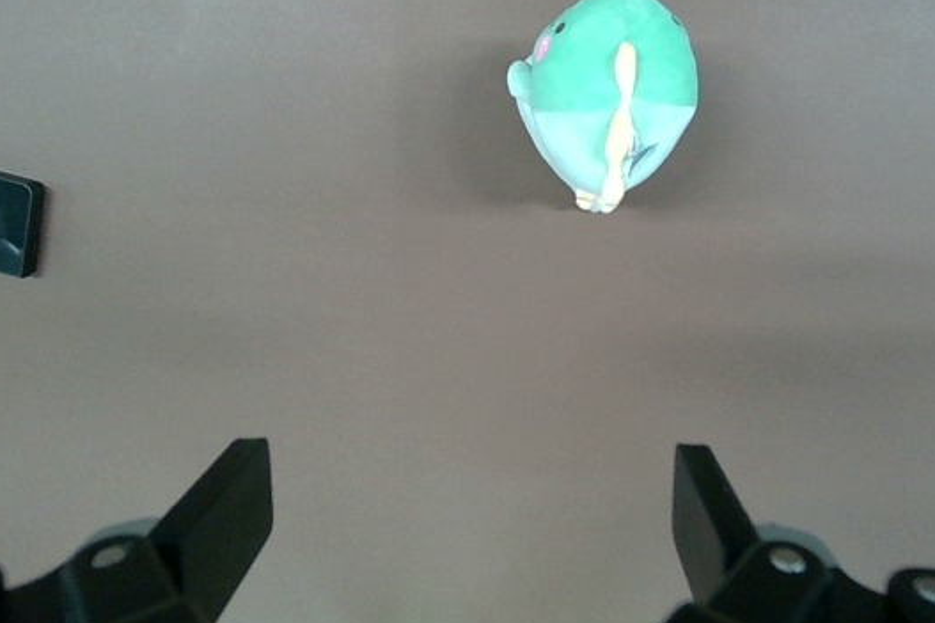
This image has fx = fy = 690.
What's the left-right separation from the fingertips to the plush toy at x=604, y=91? Answer in a sentence.
=> The left/right gap between the gripper fingers and the plush toy at x=604, y=91 measures 2.3 in to the right.
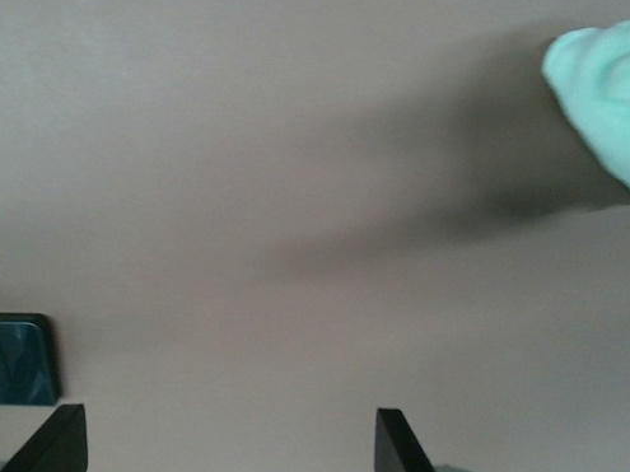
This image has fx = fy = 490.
What's the left-right separation from the fingertips to the plush toy at x=609, y=76? Answer in a sentence.
=> The left/right gap between the gripper fingers and the plush toy at x=609, y=76 measures 7.5 in to the right.
